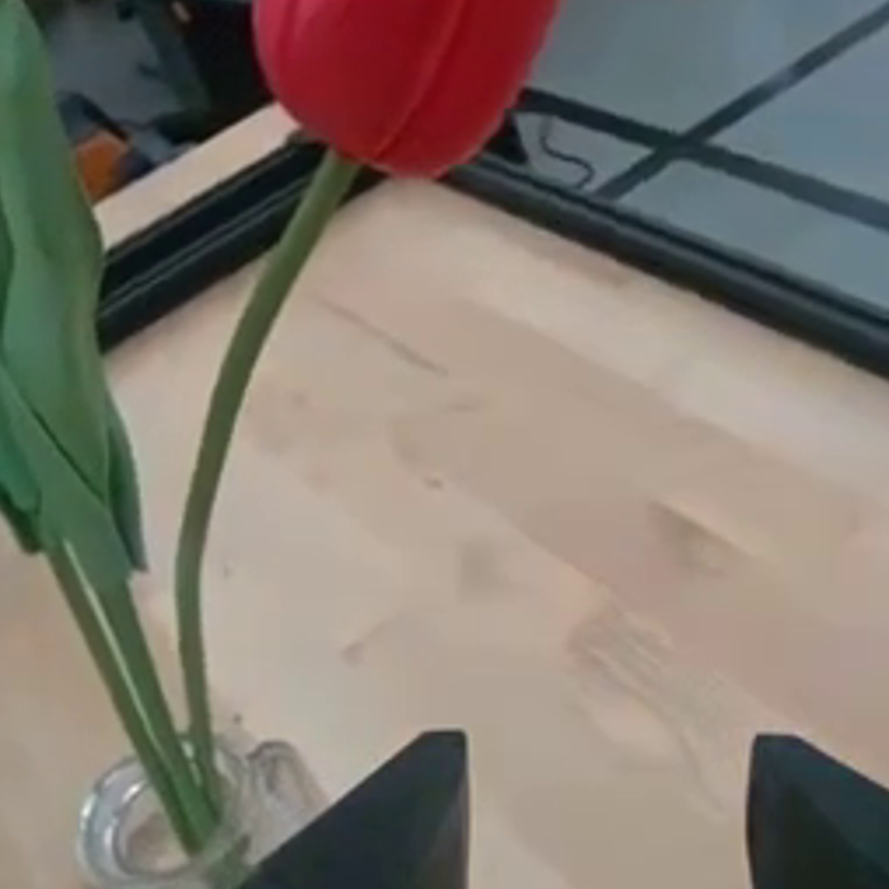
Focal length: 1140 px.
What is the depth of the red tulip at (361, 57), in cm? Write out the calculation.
Physical span ≈ 3.2 cm
Opposite edges: (260, 57), (533, 57)
Span in the image = 533 − 260 = 273 px
Distance = focal length × physical span / span in the image = 1140 × 3.2 / 273 = 13.4 cm
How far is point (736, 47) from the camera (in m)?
2.57
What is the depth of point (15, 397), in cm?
20.2
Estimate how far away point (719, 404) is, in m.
0.50
